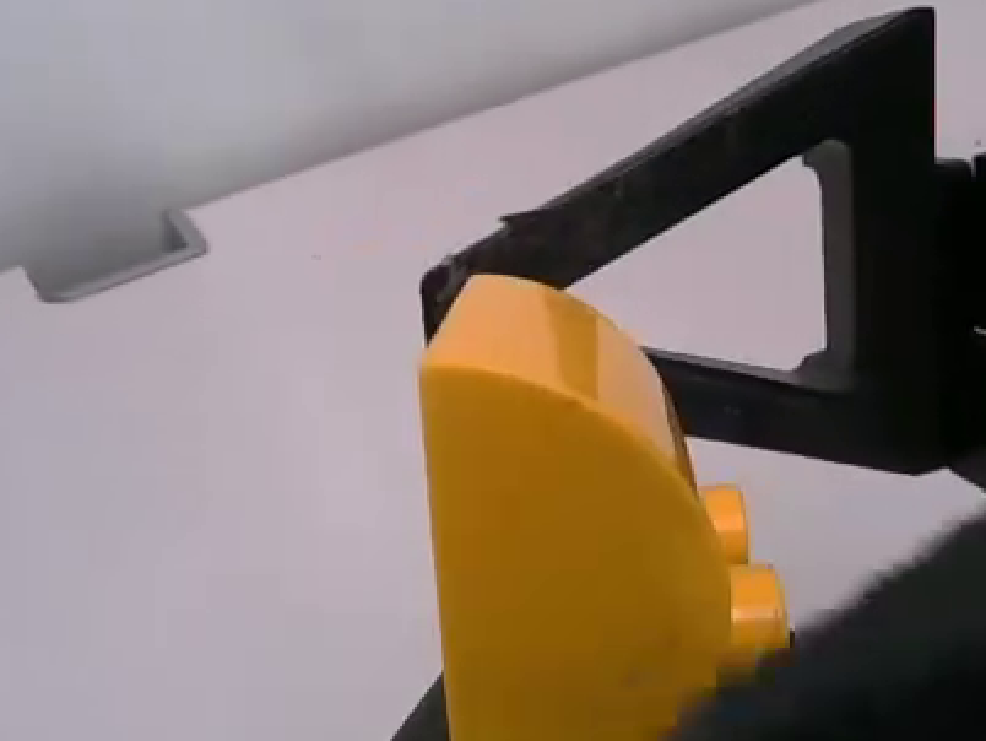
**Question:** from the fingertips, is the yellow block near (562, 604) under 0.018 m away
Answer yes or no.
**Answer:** No.

